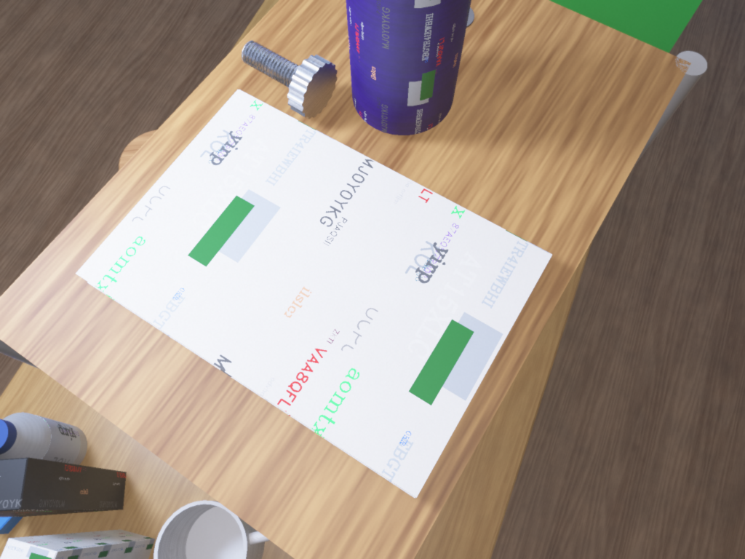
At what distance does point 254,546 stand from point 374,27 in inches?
17.70

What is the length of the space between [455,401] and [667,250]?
1234 millimetres

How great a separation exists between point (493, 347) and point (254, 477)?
144 mm

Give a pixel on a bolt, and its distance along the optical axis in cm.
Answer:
(301,79), 35.2 cm

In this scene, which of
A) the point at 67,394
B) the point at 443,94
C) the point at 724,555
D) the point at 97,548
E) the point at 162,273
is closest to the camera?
the point at 162,273

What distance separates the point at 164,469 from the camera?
1.954 ft

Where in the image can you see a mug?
(208, 534)

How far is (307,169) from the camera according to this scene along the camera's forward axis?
13.88 inches

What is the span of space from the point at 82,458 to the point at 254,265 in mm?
406

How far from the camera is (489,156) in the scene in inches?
14.66

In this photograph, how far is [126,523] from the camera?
1.891ft

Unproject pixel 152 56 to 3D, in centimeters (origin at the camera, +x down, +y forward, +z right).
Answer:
(-61.3, 157.4, -60.5)

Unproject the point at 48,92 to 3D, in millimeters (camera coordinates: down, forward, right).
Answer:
(-499, 1531, -867)

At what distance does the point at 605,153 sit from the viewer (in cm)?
37.2

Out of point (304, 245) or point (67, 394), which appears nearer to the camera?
point (304, 245)

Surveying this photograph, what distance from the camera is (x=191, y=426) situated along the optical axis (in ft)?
1.018

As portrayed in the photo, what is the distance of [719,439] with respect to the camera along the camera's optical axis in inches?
46.48

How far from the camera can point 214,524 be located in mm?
572

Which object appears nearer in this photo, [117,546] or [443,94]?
[443,94]
